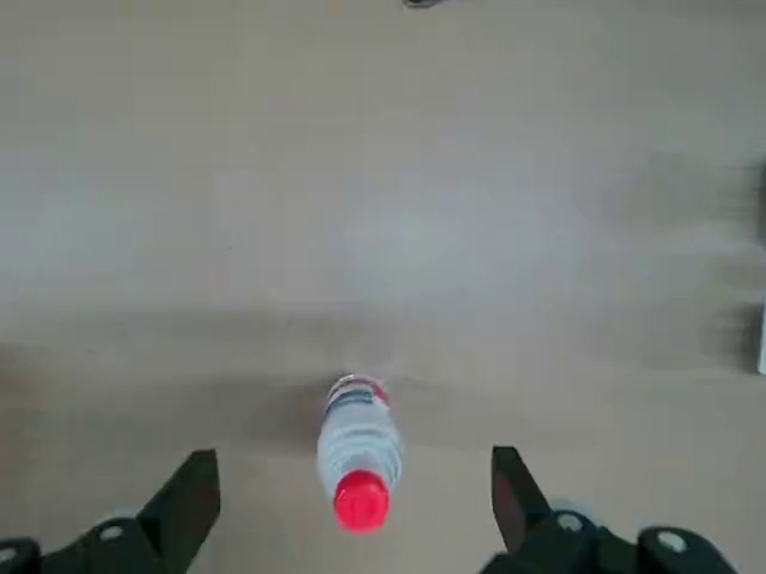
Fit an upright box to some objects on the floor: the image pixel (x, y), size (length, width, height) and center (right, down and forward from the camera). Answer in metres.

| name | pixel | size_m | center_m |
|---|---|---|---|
| clear plastic bottle | [359, 450] | [0.056, 0.052, 0.197] | [-0.019, 0.115, 0.366] |

